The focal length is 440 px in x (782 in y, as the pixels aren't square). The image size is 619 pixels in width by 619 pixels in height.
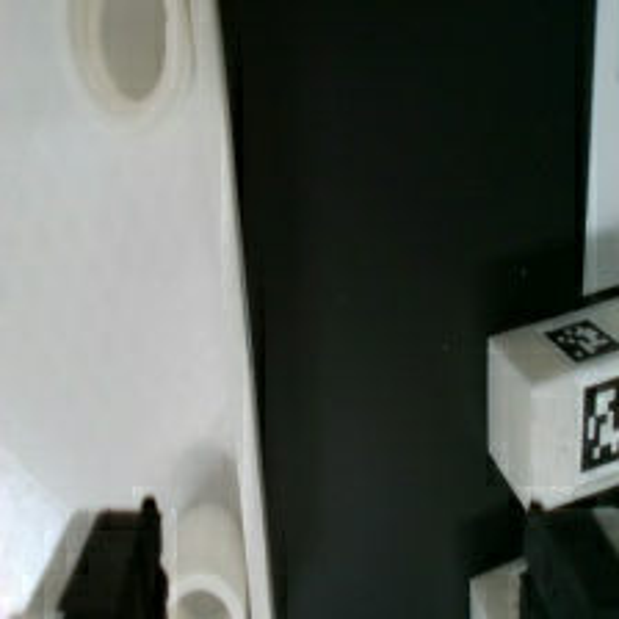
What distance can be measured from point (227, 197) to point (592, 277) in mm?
152

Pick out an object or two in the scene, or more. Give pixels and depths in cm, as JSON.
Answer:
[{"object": "socket", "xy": [131, 51], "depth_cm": 13.9}, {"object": "tagged leg", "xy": [554, 388], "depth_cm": 15.4}]

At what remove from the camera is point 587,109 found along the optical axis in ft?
0.563

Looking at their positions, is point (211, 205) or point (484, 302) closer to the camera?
point (211, 205)

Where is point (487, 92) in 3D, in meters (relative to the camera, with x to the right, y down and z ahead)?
(0.065, -0.045, 0.164)

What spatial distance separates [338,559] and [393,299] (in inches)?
2.67

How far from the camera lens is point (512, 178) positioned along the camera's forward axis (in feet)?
0.562

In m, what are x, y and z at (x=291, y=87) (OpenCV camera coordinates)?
(-0.008, -0.043, 0.153)

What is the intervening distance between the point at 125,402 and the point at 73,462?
0.023 metres

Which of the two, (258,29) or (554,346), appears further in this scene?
(554,346)

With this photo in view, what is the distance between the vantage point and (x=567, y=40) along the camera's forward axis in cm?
16.6

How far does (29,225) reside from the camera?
0.145m

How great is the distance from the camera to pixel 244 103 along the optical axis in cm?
15.1

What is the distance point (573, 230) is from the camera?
17.9 centimetres

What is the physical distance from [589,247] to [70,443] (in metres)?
0.207

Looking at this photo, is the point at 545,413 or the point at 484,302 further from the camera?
the point at 484,302

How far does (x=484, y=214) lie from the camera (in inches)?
6.78

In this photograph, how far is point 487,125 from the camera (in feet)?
0.546
